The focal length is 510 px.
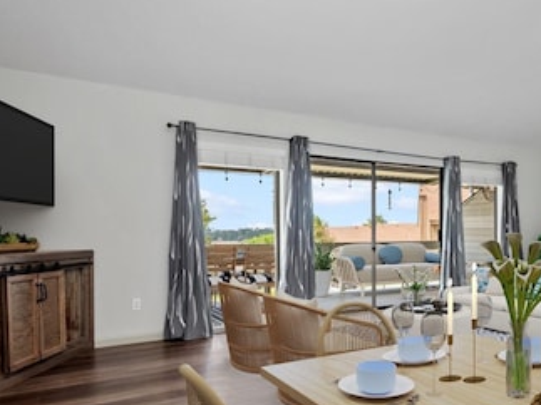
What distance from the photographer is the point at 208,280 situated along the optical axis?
546 cm

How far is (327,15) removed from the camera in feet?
15.2

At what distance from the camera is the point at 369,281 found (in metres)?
7.58

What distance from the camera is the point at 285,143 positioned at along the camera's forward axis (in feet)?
19.5

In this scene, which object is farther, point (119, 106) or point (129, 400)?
point (119, 106)

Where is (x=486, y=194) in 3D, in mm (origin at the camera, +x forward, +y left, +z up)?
(7588, -3372, 127)

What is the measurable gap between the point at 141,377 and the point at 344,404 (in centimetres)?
296

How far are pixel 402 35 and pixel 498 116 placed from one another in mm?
2386

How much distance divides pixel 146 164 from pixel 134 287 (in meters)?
1.19

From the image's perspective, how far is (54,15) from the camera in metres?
4.47

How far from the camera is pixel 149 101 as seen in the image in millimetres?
5435

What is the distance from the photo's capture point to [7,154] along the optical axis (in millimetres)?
4165

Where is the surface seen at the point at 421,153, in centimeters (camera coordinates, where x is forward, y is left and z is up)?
(679, -205, 67)

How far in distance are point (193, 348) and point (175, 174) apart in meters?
1.72

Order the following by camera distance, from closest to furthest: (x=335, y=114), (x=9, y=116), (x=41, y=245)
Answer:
1. (x=9, y=116)
2. (x=41, y=245)
3. (x=335, y=114)

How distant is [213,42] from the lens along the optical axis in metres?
4.86

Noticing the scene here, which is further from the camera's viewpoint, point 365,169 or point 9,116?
point 365,169

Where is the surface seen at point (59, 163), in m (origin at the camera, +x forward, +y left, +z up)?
(5.09, 1.82, 0.33)

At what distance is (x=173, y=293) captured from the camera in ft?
17.2

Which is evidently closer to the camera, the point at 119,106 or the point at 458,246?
the point at 119,106

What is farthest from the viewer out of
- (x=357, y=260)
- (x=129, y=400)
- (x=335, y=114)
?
(x=357, y=260)

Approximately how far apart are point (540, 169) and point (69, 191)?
6558 millimetres

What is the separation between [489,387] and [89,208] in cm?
440
